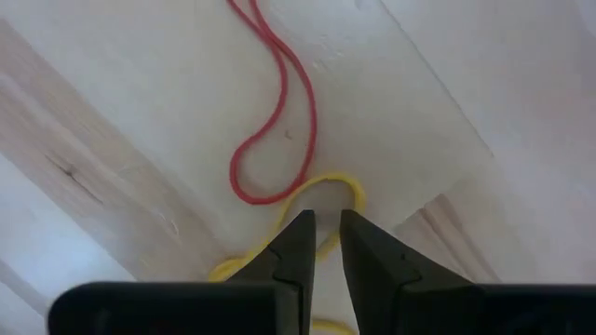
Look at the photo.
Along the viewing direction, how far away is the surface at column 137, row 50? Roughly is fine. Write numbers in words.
Ten centimetres
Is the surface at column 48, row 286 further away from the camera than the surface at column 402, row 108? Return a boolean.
True
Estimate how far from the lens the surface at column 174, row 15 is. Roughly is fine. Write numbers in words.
Ten centimetres
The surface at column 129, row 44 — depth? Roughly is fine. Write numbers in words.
Ten centimetres
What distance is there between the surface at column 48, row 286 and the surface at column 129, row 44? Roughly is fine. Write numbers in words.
Ten centimetres
